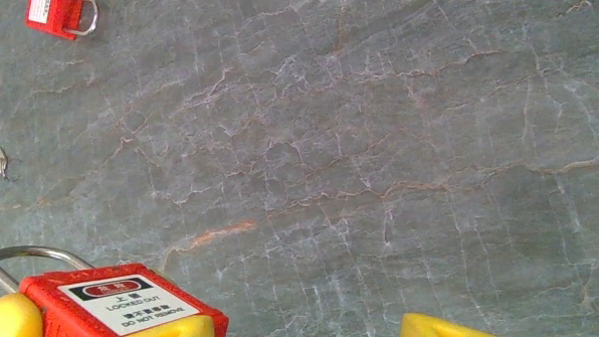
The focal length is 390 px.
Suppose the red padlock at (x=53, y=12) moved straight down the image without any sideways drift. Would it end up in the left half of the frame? Yes
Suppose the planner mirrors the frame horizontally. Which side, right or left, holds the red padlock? Right
